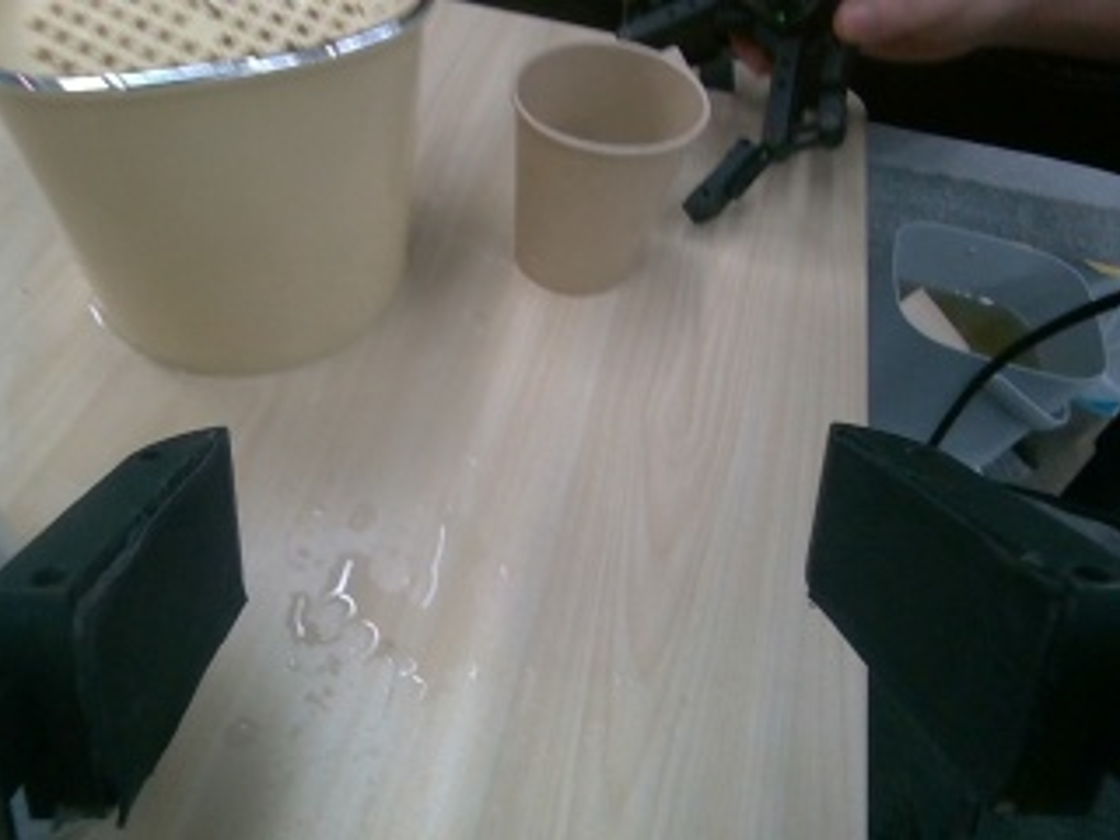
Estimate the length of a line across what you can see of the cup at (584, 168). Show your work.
Actual size ≈ 5.9 cm
Edge pixels: (519, 168), (677, 168)
Apparent size = 677 − 519 = 158 px
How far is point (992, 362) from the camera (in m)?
0.68
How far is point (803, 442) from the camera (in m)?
0.30
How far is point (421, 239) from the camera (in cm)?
34.8
